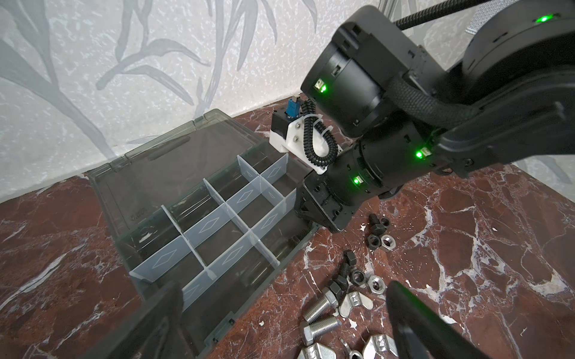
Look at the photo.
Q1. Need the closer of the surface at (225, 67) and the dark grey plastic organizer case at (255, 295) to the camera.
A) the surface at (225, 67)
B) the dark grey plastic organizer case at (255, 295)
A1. B

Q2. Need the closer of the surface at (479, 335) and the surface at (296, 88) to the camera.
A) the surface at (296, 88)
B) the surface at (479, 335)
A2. B

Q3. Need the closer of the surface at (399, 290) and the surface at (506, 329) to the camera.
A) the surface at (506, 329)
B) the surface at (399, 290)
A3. B

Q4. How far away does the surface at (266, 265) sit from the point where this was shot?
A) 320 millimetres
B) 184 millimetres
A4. A

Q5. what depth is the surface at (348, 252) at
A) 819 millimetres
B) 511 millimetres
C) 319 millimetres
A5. C

